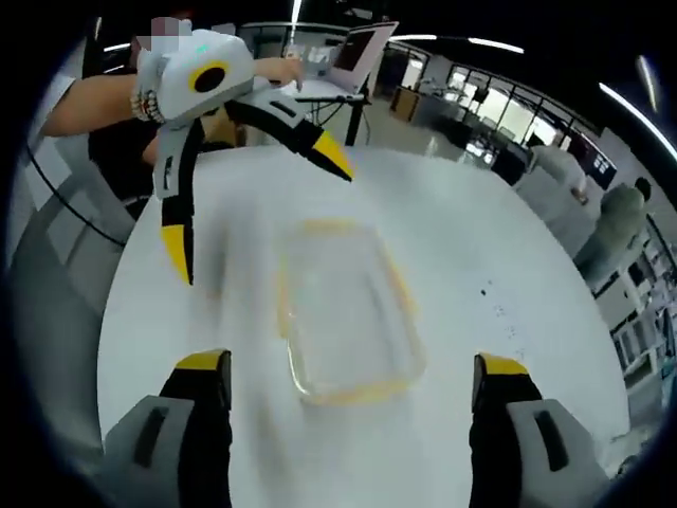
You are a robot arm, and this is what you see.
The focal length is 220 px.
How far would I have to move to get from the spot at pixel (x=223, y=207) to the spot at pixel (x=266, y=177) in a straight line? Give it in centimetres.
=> 12 cm
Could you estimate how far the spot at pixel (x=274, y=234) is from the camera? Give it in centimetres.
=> 32 cm
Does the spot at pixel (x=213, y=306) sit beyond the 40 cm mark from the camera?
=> No
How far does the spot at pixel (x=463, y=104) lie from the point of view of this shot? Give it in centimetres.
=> 405 cm
